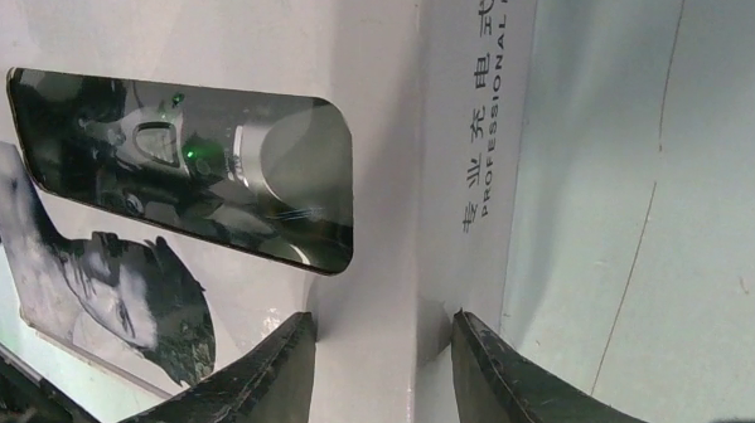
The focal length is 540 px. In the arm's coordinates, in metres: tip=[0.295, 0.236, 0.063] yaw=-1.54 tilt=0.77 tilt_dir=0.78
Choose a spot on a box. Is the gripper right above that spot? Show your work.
Box: pixel (245, 113)
Spot straight below the gripper: (383, 322)
Error right in the image ≈ -0.036 m
Error up in the image ≈ 0.054 m
Image right, in the arm's axes = (cos(yaw), sin(yaw)) = (cos(-1.54), sin(-1.54)) = (0.031, -1.000)
Image up, in the arm's axes = (-sin(yaw), cos(yaw)) = (1.000, 0.031)
Move = error right × image right + error up × image up = -0.036 × (0.031, -1.000) + 0.054 × (1.000, 0.031) = (0.053, 0.038) m
Goal = tip + move = (0.295, 0.236) + (0.053, 0.038) = (0.348, 0.274) m
Length of the move = √(0.053² + 0.038²) = 0.065 m
Lined up (within 0.02 m)? 0.065 ≥ 0.02, so no
